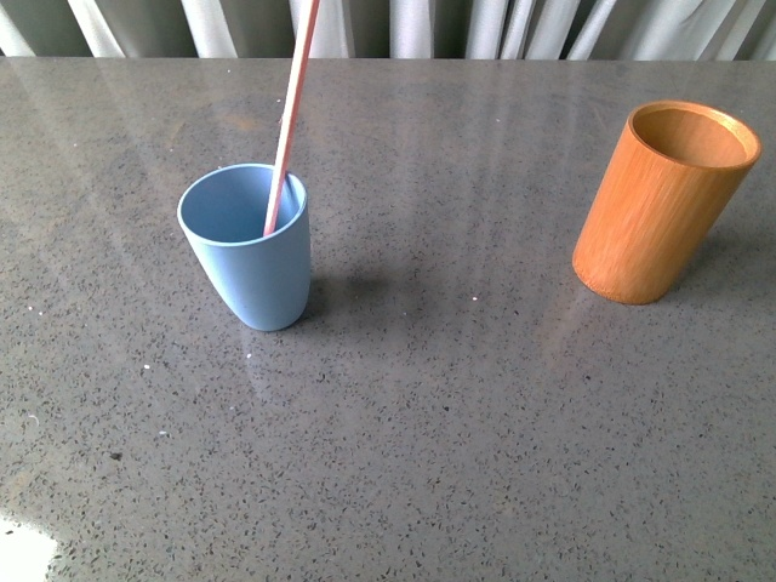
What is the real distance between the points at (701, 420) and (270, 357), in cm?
30.6
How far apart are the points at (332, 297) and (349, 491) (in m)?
0.155
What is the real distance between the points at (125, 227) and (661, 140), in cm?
45.9
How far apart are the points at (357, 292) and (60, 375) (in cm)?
22.5
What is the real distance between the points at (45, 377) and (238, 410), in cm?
14.5
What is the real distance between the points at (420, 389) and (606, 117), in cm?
43.8
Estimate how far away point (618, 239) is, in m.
0.349
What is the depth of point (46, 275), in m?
0.401
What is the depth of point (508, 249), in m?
0.428
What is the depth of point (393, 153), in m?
0.516
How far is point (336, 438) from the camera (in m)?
0.311
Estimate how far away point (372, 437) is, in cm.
31.3
